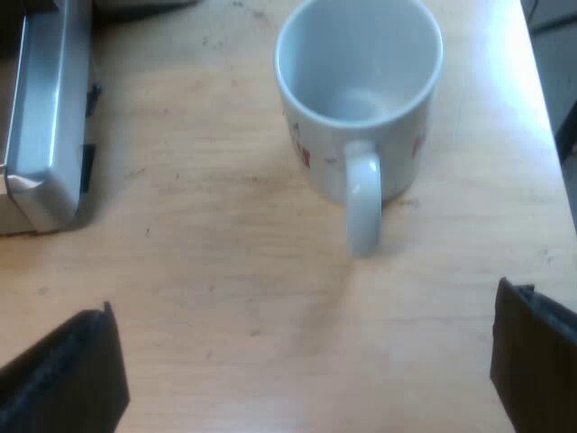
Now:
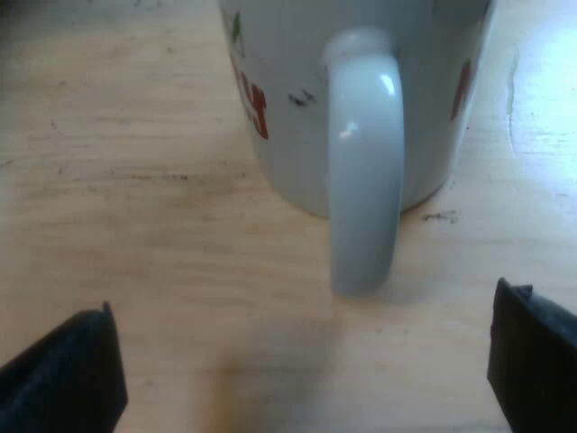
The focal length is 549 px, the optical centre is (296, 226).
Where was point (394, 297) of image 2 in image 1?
[382, 252]
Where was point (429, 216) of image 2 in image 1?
[403, 203]
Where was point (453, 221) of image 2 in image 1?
[417, 206]
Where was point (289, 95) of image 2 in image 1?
[324, 159]
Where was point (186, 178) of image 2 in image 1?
[256, 179]
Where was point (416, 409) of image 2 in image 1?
[393, 312]
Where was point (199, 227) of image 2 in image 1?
[268, 212]
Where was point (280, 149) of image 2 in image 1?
[317, 174]
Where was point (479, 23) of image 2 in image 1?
[422, 120]
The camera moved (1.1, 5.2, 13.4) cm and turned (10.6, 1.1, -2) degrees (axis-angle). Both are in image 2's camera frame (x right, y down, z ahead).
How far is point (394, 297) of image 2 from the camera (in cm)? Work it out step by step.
In image 1: (382, 252)
Lens distortion: small
Corrected for the turn = (382, 252) rotated by (-10.6, -1.1, 2) degrees = (371, 359)
Parallax in y = 359 - 297 = 62 px
Pixels from centre = 359 - 226 = 133 px
Depth = (focal length × move down - pixels from centre × move ahead) / parallax = (549 × 5.2 - 133 × 13.4) / 62 = (2854.8 - 1782.2) / 62 = 1072.6 / 62 = 17.3 cm
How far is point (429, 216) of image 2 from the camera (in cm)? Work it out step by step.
In image 1: (403, 203)
Lens distortion: small
Corrected for the turn = (403, 203) rotated by (-10.6, -1.1, 2) degrees = (392, 309)
Parallax in y = 309 - 216 = 93 px
Pixels from centre = 309 - 226 = 83 px
Depth = (focal length × move down - pixels from centre × move ahead) / parallax = (549 × 5.2 - 83 × 13.4) / 93 = (2854.8 - 1112.2) / 93 = 1742.6 / 93 = 18.7 cm
